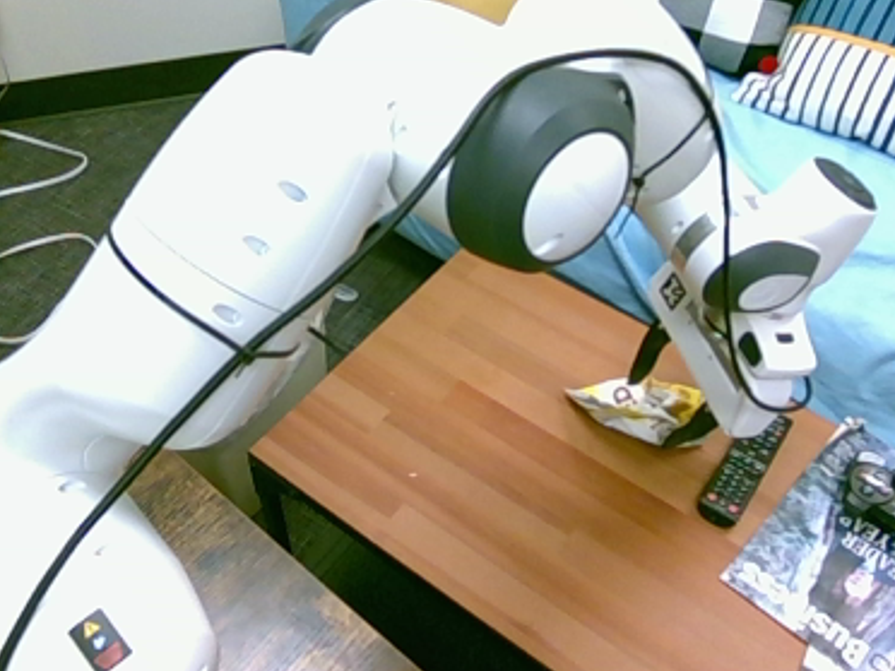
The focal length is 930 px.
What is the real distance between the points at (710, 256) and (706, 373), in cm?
20.3
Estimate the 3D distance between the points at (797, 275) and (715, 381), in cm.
17.8
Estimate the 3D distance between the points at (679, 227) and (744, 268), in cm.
6.7
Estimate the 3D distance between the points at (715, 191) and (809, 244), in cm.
8.9
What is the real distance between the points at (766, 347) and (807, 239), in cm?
12.0
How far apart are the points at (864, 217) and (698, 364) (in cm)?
22.4
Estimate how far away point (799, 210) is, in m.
0.77
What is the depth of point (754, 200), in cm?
78.1
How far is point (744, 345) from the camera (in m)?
0.86
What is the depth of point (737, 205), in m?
0.78
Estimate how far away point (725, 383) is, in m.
0.91
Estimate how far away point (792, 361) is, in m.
0.85
